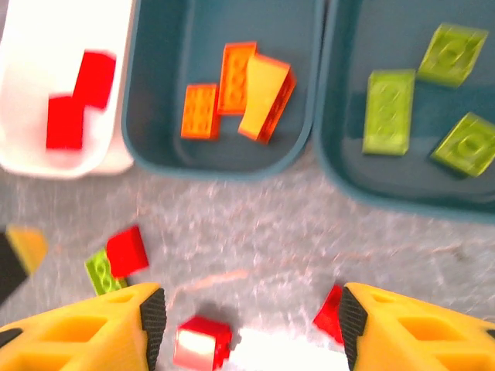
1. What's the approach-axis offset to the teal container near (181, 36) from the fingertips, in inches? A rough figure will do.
11 in
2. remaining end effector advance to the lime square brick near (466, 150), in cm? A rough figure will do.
14 cm
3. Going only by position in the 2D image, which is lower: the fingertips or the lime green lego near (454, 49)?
The fingertips
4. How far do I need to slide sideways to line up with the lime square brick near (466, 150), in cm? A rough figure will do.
Right by 16 cm
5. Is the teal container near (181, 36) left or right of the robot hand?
Left
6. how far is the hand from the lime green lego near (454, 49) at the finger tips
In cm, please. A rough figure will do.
24 cm
